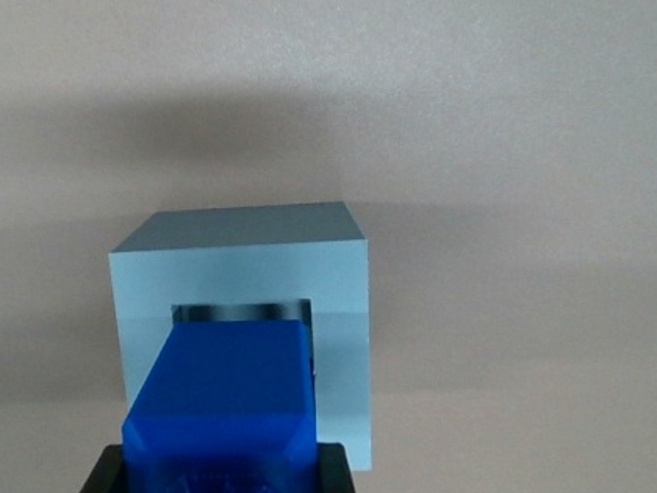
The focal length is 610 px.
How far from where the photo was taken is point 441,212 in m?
0.294

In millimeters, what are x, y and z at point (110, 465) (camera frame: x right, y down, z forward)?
(-49, 50, 131)

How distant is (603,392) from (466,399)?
0.070m

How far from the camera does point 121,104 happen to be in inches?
10.65

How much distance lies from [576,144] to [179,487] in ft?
0.785

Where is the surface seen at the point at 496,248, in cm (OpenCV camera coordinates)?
(8.0, 0.1, 30.0)

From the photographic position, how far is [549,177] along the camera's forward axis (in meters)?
0.295

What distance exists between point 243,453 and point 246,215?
0.465 ft

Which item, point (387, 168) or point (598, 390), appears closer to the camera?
point (387, 168)

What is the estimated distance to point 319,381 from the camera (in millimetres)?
224

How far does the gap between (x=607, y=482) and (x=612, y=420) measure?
3.7 cm

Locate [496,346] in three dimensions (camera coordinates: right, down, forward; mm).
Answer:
(84, 50, 312)

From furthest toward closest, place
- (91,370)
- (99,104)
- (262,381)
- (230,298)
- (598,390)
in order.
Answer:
(598,390) → (91,370) → (99,104) → (230,298) → (262,381)

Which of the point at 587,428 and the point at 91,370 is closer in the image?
the point at 91,370

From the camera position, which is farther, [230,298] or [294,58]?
[294,58]

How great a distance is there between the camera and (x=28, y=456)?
0.307 metres

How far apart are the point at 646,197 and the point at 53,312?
293 millimetres

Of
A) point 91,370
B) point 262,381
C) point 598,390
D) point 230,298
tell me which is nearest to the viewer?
point 262,381

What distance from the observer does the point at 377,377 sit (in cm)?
31.1

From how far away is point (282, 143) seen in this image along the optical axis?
28.0cm

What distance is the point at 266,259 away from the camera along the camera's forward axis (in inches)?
8.32

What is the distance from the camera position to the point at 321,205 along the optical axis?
0.279 meters

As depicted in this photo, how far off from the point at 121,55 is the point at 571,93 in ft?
0.675
